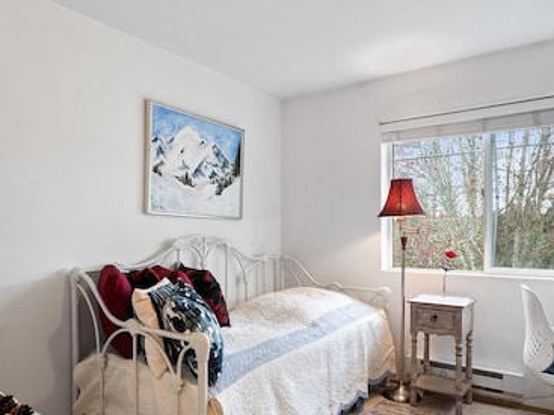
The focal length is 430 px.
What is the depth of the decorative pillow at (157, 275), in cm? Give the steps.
Edges: (126, 277), (190, 276)
Actual size ≈ 37.9 cm
Size in the image = √((190 - 126)² + (277 - 276)²) = 64 px
Depth = focal length × actual size / size in the image = 430 × 37.9 / 64 = 254.6 cm
